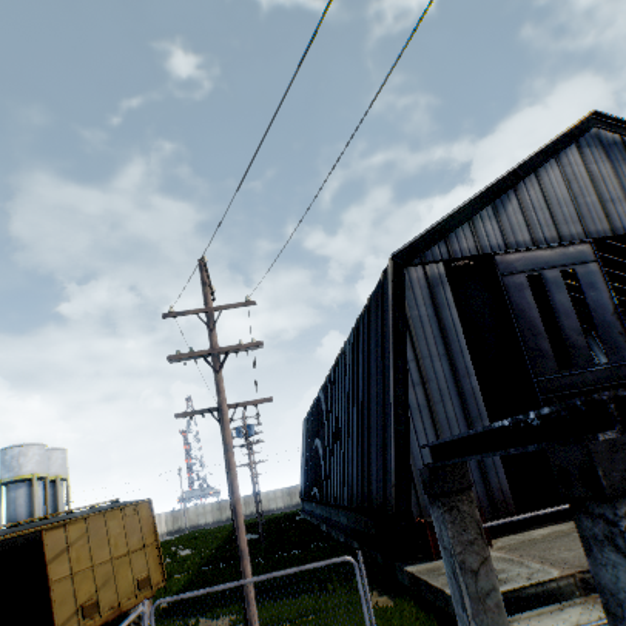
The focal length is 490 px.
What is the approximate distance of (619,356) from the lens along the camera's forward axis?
19509 mm

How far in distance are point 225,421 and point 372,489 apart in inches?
436

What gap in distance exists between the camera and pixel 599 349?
42094mm

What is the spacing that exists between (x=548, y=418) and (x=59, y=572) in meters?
16.8

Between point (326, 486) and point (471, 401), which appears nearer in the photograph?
point (471, 401)

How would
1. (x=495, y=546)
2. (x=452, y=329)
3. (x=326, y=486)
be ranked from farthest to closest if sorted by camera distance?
1. (x=326, y=486)
2. (x=452, y=329)
3. (x=495, y=546)

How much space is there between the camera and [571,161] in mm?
22865

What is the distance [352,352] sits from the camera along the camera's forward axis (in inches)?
1080

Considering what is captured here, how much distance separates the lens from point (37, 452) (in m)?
49.0

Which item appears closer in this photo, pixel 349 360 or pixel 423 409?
pixel 423 409

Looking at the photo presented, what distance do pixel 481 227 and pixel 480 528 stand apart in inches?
748

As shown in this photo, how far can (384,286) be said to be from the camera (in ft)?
68.2

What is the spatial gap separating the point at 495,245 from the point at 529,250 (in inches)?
55.7

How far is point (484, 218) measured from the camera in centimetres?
2137

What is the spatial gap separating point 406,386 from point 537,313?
6.36 m

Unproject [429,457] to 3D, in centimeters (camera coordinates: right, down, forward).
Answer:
(424, 526, 1765)

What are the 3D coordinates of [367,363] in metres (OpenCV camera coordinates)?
(2.57, 2.38, 22.80)

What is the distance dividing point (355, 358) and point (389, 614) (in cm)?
1565

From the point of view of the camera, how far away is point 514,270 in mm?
20434

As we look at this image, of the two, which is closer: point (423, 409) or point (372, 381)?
point (423, 409)

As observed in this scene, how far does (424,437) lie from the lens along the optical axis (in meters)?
17.9

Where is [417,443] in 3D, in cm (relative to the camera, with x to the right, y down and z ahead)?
(382, 478, 1778)

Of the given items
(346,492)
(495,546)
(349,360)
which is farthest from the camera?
(349,360)
